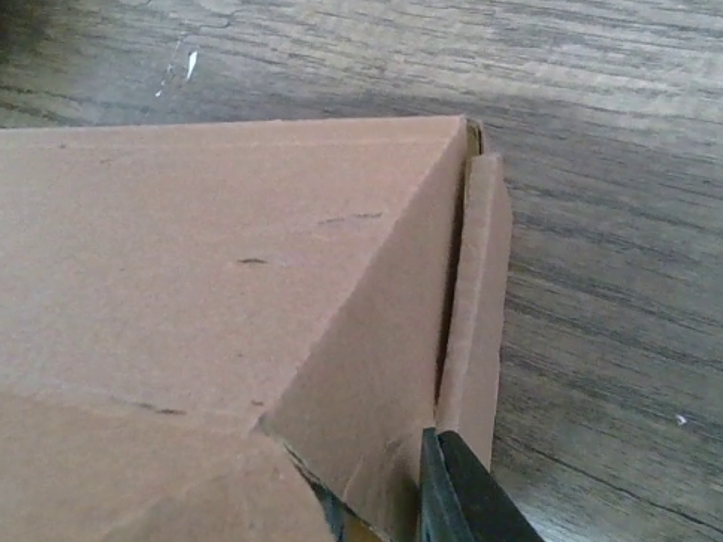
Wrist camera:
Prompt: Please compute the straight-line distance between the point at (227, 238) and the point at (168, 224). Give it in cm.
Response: Around 1.5 cm.

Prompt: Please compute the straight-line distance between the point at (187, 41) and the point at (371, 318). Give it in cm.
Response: Around 18.7 cm.

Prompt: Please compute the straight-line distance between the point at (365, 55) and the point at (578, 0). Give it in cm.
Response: Around 6.9 cm.

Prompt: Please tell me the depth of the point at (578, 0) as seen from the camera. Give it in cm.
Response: The camera is 17.1 cm from the point at (578, 0).

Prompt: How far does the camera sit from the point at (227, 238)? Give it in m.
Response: About 0.097 m.

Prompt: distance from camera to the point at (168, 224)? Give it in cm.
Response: 10.4 cm.

